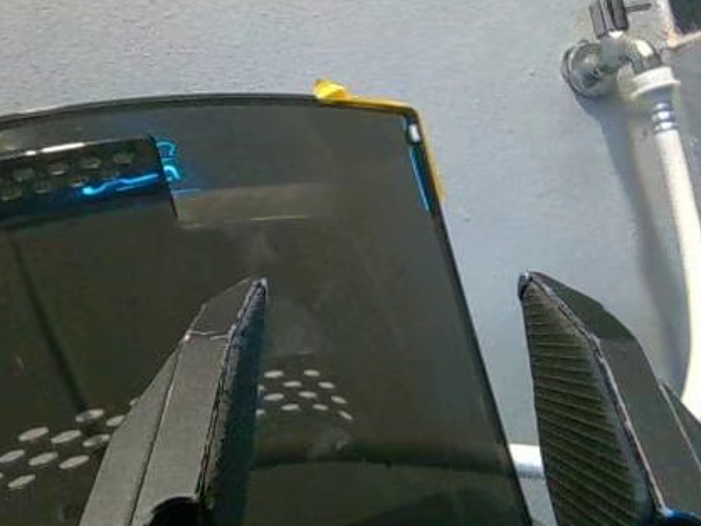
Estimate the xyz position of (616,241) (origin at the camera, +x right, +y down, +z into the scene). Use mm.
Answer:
(232, -20, 608)

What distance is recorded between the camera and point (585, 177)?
1.977ft

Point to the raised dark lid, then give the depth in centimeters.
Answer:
(103, 316), 31.5 centimeters

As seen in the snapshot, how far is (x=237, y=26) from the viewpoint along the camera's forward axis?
1.592ft

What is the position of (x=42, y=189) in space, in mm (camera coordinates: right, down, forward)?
(-143, -34, 305)

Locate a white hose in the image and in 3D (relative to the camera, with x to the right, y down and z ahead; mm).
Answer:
(691,247), at (246, -12, 503)

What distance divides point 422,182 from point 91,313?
7.30 inches

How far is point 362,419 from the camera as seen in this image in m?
0.360

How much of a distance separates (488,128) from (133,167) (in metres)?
0.343

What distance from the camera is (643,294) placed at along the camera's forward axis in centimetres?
61.4

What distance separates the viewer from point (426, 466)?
371 millimetres

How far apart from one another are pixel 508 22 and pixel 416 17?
9.2cm

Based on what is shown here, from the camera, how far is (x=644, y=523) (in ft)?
0.232

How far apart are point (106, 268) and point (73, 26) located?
217 millimetres

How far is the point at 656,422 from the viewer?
0.078 metres

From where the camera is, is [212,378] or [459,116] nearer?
[212,378]

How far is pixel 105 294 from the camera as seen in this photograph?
31.5 cm

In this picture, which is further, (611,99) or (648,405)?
(611,99)

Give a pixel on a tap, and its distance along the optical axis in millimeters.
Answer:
[602,54], 589 millimeters

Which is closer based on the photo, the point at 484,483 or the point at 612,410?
the point at 612,410
